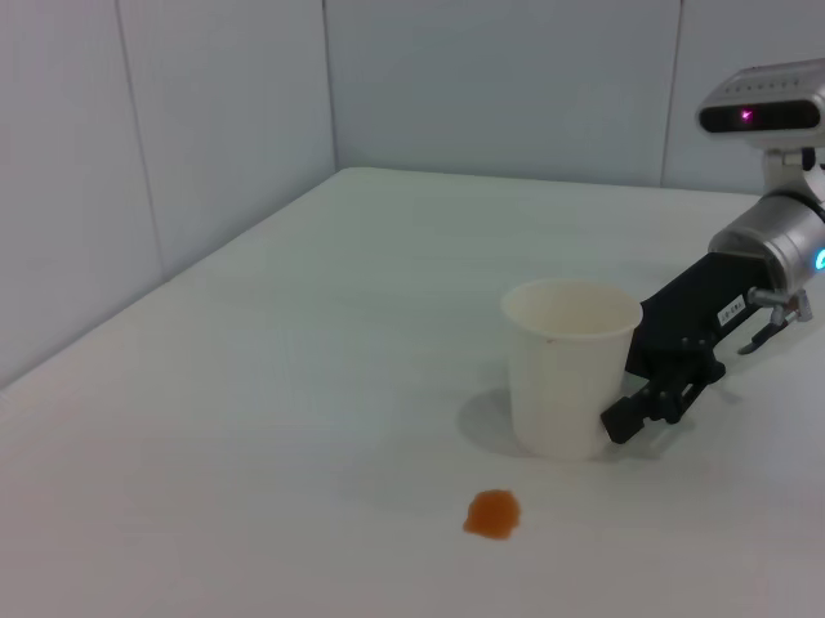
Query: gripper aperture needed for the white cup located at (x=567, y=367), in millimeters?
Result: About 59 mm
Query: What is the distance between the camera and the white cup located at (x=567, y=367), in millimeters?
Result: About 389 mm
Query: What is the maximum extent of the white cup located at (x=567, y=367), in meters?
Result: About 0.100 m
